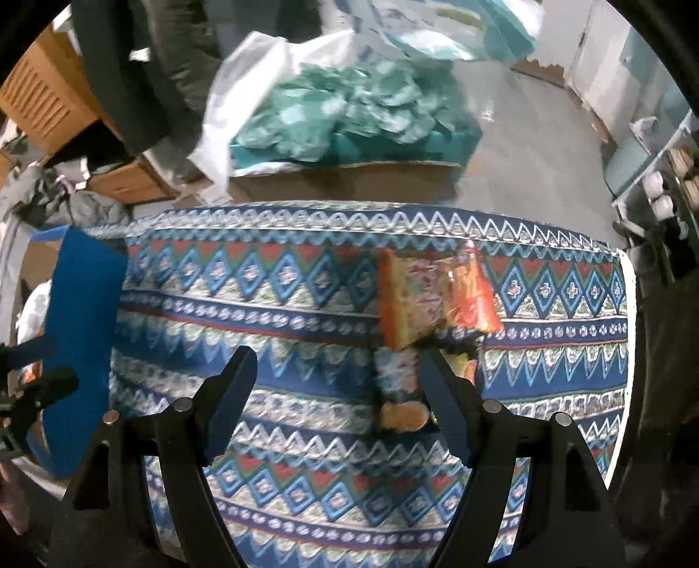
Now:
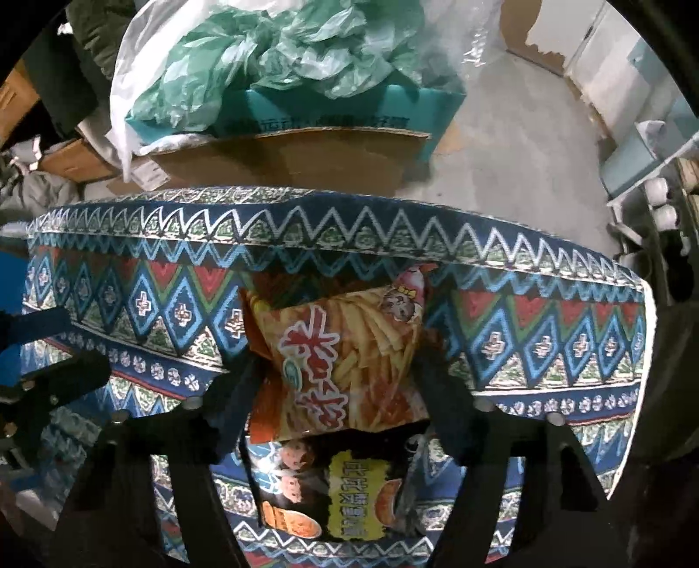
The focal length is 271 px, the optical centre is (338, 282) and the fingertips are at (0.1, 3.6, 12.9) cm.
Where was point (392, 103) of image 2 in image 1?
[433, 143]
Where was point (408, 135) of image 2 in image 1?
[444, 165]
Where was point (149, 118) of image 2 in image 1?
[261, 147]
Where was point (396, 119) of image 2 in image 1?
[435, 154]
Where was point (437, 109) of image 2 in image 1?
[463, 145]
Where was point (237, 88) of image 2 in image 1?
[333, 132]
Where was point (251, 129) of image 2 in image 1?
[334, 161]
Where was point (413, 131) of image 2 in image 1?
[447, 162]
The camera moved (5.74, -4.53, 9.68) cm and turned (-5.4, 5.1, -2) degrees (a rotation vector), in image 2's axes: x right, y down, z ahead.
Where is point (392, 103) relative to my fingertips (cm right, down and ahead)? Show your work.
In image 1: (433, 143)
Lens distortion: too large to triangulate
Estimated depth ≈ 20.1 cm
Right of the camera ≈ 4.9 cm
Down from the camera ≈ -16.1 cm
Offset = (right, down, depth) - fingertips = (4.9, -16.1, 20.1) - (0.1, 3.6, 12.9) = (4.8, -19.7, 7.2) cm
Between the fingers? no
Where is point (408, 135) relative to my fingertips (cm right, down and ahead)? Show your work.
In image 1: (444, 165)
Lens distortion: too large to triangulate
Estimated depth ≈ 23.8 cm
Right of the camera ≈ 7.1 cm
Down from the camera ≈ -14.9 cm
Offset = (right, down, depth) - fingertips = (7.1, -14.9, 23.8) - (0.1, 3.6, 12.9) = (7.0, -18.5, 10.9) cm
Between the fingers? no
